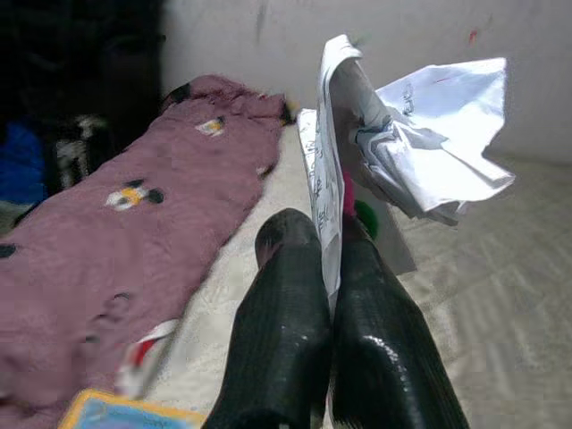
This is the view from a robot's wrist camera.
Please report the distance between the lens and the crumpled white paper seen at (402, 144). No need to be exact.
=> Roughly 10 centimetres from the viewpoint.
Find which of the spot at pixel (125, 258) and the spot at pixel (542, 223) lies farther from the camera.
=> The spot at pixel (542, 223), by depth.
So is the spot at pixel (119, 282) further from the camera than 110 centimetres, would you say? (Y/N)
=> N
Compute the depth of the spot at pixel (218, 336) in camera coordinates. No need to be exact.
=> Estimated at 58 centimetres.
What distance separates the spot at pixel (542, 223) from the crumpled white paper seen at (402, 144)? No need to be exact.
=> Best guess: 108 centimetres.
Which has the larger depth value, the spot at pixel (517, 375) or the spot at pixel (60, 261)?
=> The spot at pixel (60, 261), I'd say.
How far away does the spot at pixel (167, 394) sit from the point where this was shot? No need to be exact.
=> Around 49 centimetres.
